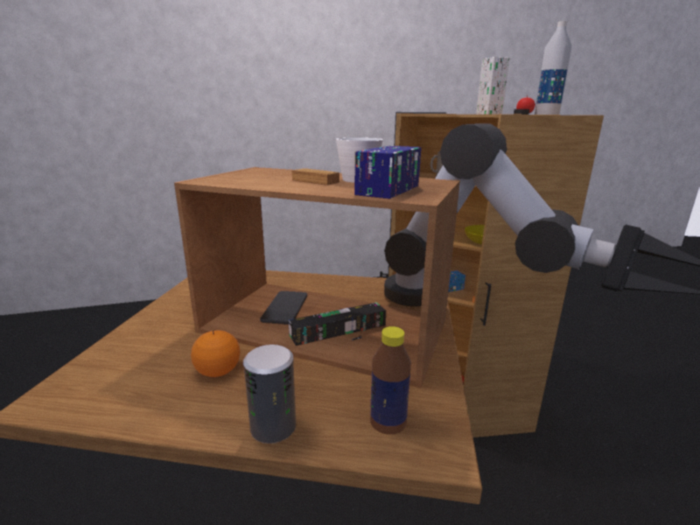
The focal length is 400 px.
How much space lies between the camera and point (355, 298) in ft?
3.243

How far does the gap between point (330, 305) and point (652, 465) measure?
5.303 feet

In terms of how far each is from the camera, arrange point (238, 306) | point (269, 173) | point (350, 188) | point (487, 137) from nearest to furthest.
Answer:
point (350, 188) → point (487, 137) → point (269, 173) → point (238, 306)

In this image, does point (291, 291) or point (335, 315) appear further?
point (291, 291)

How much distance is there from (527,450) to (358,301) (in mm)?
1246

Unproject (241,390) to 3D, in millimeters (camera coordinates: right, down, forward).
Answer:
(-180, 211, 657)

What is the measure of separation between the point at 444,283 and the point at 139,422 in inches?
21.99

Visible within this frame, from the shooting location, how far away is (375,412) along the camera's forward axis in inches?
22.38

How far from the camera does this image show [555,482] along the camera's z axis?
153.4 centimetres

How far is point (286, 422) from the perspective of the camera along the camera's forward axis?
547 millimetres

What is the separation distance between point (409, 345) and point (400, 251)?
0.791 ft

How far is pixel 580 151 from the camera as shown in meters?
1.348

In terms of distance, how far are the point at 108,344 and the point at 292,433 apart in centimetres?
45.6

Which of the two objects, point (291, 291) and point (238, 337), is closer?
point (238, 337)

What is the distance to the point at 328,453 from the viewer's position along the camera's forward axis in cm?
53.7

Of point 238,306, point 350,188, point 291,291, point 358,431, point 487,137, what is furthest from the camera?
point 291,291

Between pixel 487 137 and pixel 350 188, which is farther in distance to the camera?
pixel 487 137

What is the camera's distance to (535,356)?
64.14 inches

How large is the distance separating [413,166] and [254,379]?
41.8 centimetres

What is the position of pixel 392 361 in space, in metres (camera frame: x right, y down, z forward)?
(0.057, 0.133, 0.535)

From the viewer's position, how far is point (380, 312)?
82.5 cm

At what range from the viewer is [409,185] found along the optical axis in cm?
66.7

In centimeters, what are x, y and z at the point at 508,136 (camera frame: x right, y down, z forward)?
(51.8, -41.0, 130.0)
